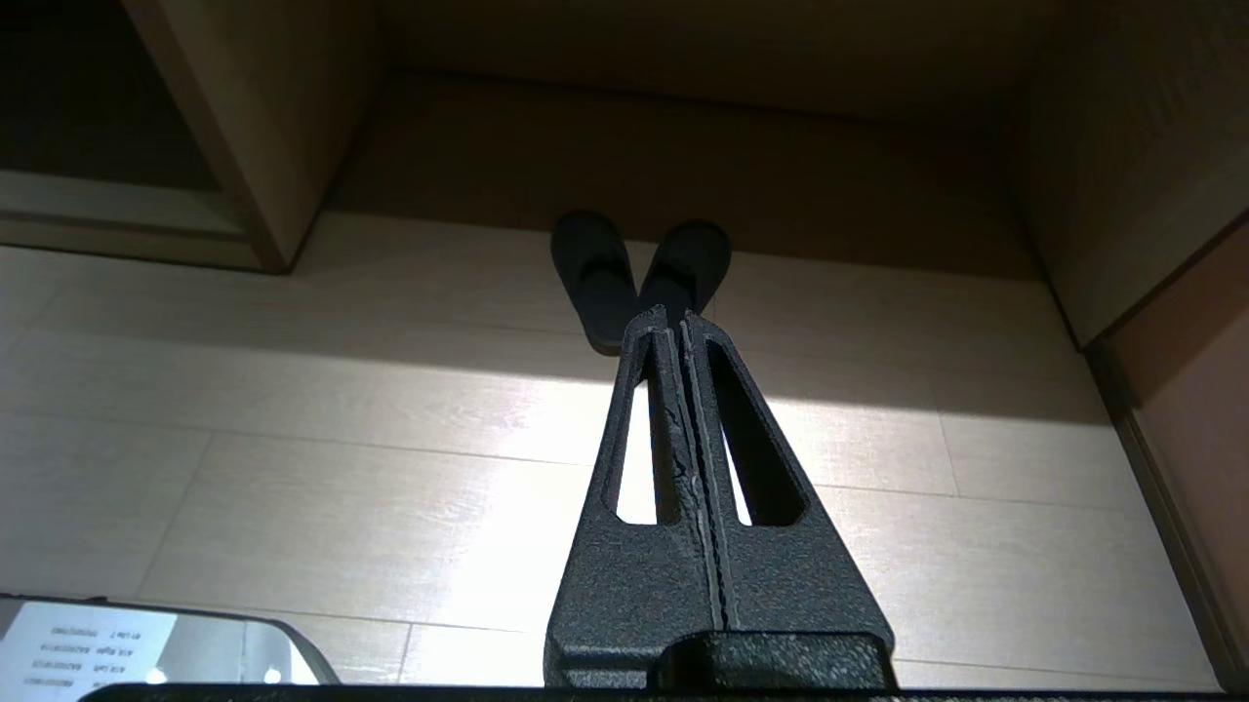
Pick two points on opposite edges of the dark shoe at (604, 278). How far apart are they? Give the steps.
Physical size ~ 9.7 cm
Edges: (568, 295), (629, 267)
Size in pixels = sqrt((629 - 568)**2 + (295 - 267)**2) = 67 px
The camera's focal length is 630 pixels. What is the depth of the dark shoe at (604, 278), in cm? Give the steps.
Depth = focal length * physical size / size in pixels = 630 * 9.7 / 67 = 91.2 cm
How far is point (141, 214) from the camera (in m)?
0.84
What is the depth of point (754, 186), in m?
1.07
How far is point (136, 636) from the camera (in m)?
0.41
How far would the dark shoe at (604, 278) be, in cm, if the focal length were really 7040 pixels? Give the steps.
Depth = focal length * physical size / size in pixels = 7040 * 9.7 / 67 = 1019.2 cm
